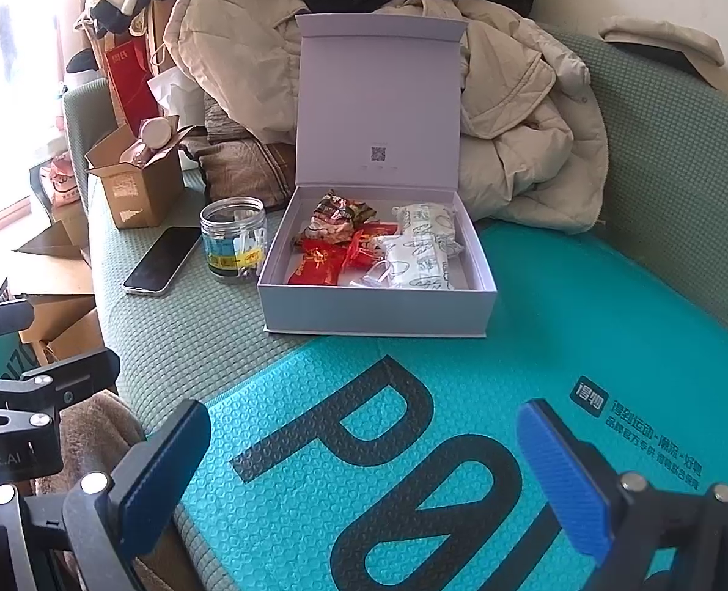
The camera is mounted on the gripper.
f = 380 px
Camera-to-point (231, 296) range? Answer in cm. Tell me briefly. That's 41.0 centimeters.
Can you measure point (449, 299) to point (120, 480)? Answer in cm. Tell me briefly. Just about 30.5 centimeters.
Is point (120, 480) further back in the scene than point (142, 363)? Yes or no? no
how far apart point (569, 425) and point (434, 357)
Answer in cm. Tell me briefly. About 14.7 centimeters apart.
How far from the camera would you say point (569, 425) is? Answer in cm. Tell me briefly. Roughly 29.2 centimeters from the viewpoint.
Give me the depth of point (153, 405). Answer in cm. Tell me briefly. About 30.1 centimeters from the camera.
